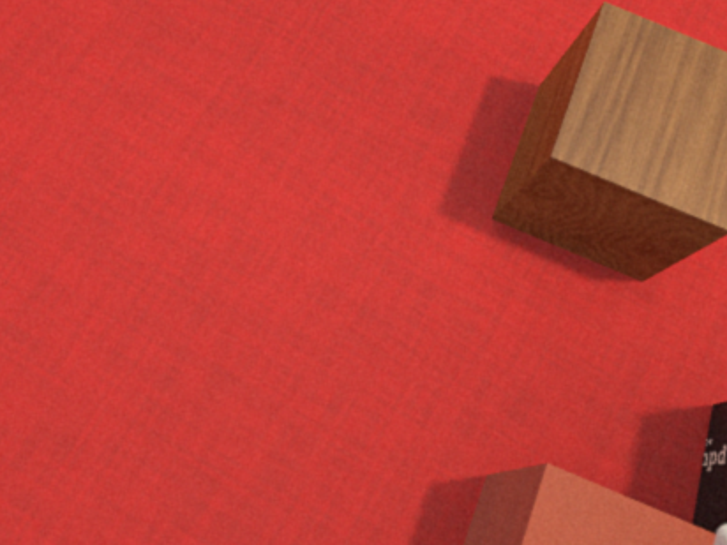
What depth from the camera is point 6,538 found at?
18.8cm

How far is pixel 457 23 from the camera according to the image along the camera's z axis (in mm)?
239

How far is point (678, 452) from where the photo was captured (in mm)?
218

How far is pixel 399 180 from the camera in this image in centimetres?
22.4

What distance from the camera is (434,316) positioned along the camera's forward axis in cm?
21.7

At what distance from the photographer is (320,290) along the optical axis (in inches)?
8.41

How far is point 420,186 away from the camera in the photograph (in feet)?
0.738

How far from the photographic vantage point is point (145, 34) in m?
0.223

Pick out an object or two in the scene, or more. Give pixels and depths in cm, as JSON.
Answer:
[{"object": "cube", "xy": [636, 145], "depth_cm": 19.2}]
